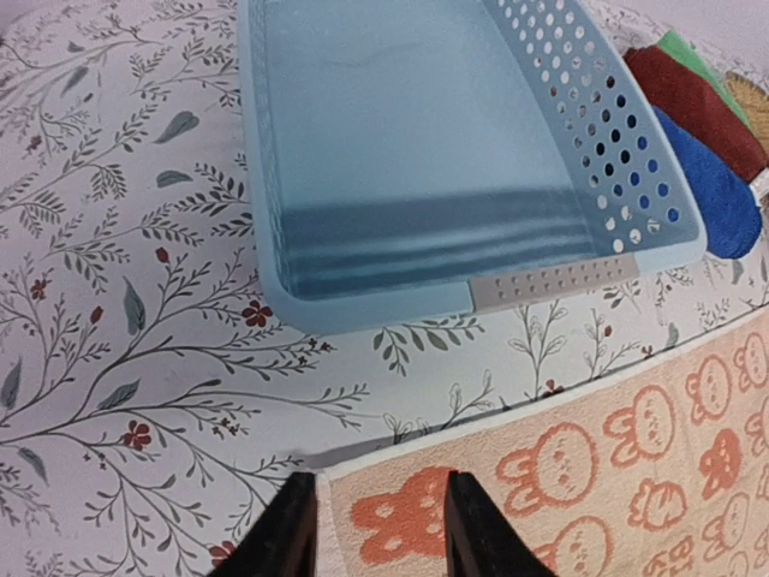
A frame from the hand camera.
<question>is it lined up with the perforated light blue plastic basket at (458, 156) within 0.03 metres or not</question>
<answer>No.</answer>
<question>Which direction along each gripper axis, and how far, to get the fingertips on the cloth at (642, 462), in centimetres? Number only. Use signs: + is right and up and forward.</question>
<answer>+17, -11, +8</answer>
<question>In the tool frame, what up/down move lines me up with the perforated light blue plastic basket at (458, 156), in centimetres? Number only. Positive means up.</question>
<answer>+5</answer>
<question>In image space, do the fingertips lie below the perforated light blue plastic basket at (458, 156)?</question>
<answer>Yes.</answer>
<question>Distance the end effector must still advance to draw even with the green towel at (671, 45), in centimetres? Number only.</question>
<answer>28</answer>
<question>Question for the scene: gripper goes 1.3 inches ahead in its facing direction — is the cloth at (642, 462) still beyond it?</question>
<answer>Yes.</answer>
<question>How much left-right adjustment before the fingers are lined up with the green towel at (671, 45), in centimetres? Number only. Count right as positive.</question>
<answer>+27</answer>
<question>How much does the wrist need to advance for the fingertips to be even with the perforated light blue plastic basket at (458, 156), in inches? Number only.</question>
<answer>8</answer>
